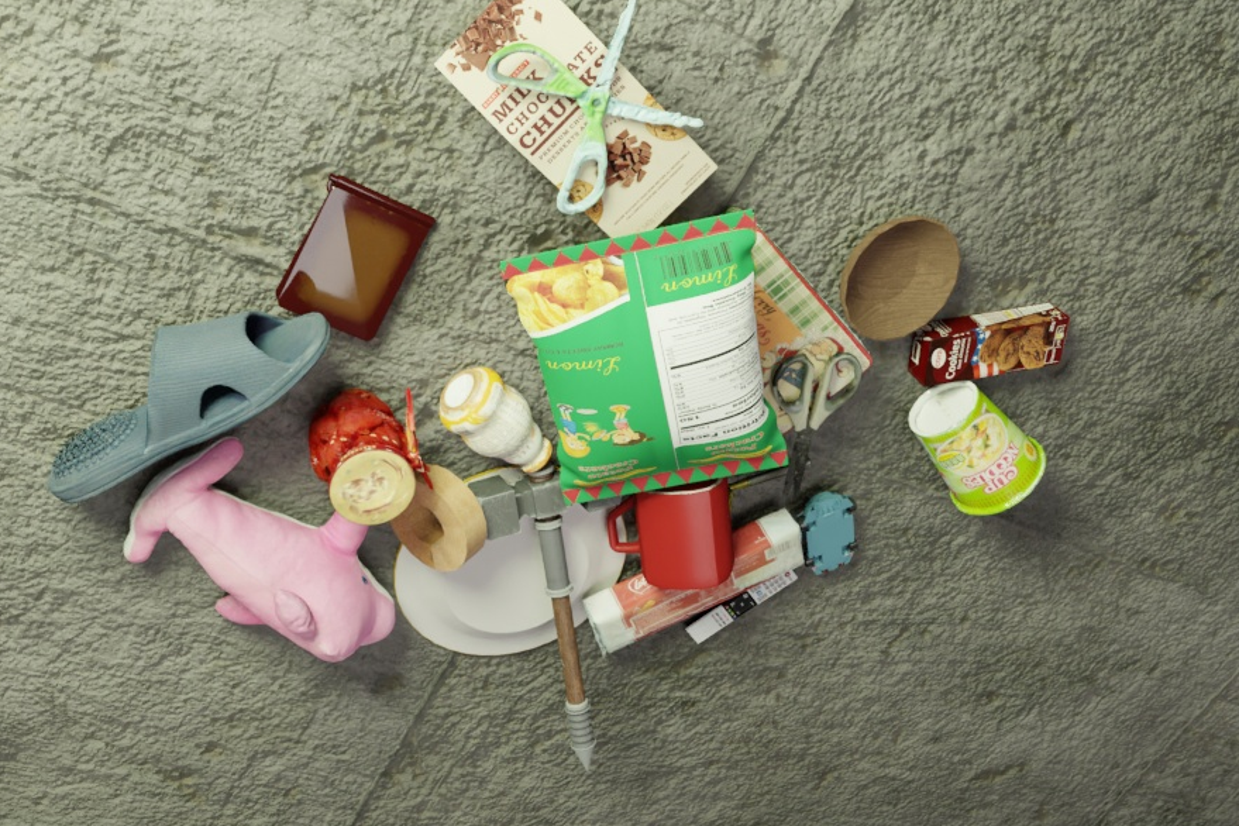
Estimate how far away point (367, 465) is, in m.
1.019
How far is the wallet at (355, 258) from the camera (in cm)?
102.3
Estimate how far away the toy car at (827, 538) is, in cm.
129.6
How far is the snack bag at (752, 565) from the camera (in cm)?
127.6
